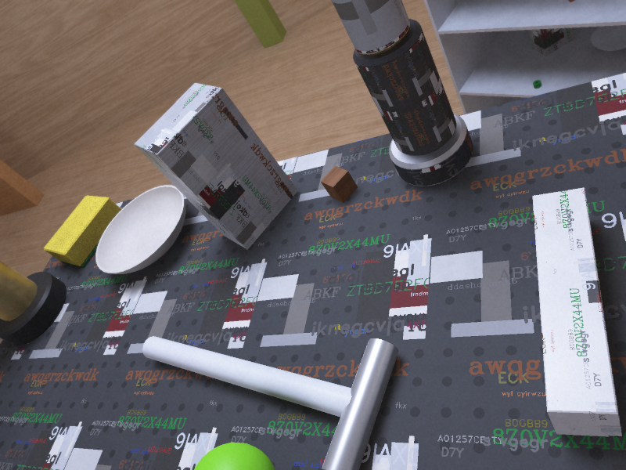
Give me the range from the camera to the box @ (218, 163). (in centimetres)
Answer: 56.2 cm.
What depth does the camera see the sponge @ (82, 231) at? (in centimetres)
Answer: 77.7 cm.
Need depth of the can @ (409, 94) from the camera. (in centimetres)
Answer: 46.8 cm.
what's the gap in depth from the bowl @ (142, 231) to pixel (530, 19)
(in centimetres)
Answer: 52.1 cm.
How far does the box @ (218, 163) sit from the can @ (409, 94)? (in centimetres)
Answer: 22.0 cm.
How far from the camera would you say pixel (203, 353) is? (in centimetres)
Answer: 52.0 cm.
